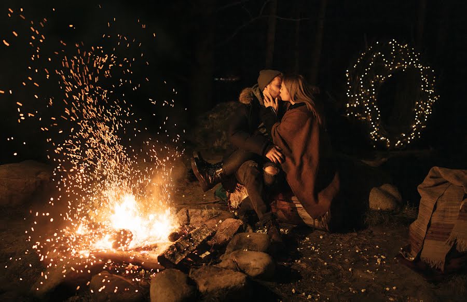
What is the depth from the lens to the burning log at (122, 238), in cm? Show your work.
Edge pixels: (113, 238), (132, 238)
True size across the line of sight ≈ 21.3 cm
Size in the image = 132 − 113 = 19 px
Focal length ≈ 370 px
Depth = focal length × true size ÷ size in the image = 370 × 21.3 ÷ 19 = 414.8 cm
